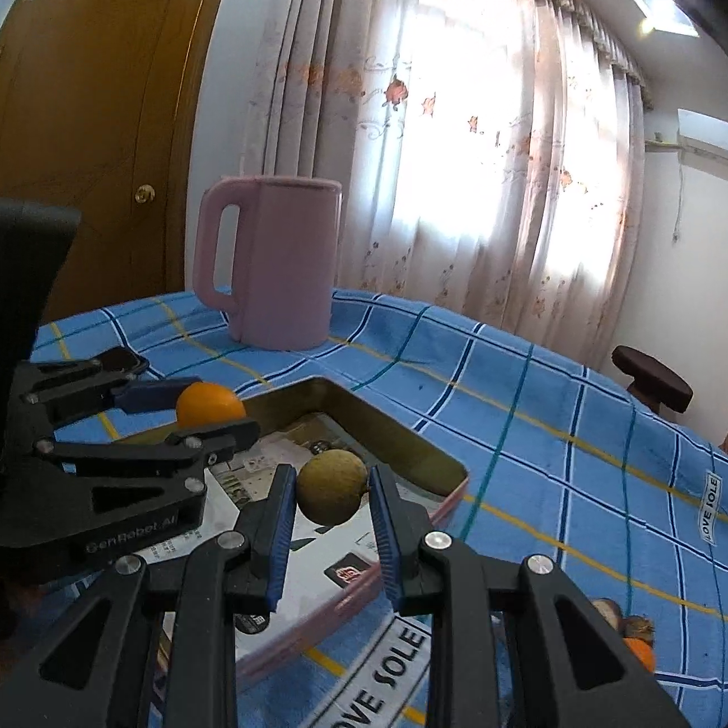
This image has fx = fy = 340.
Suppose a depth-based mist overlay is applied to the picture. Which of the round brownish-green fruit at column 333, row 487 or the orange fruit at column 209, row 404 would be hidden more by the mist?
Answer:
the orange fruit
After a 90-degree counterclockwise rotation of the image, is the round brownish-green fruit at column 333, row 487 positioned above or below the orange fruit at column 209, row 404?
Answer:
above
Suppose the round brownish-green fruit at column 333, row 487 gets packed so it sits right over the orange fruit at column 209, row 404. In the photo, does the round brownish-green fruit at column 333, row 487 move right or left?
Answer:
left
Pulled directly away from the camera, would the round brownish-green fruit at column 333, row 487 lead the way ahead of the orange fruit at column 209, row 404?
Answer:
no
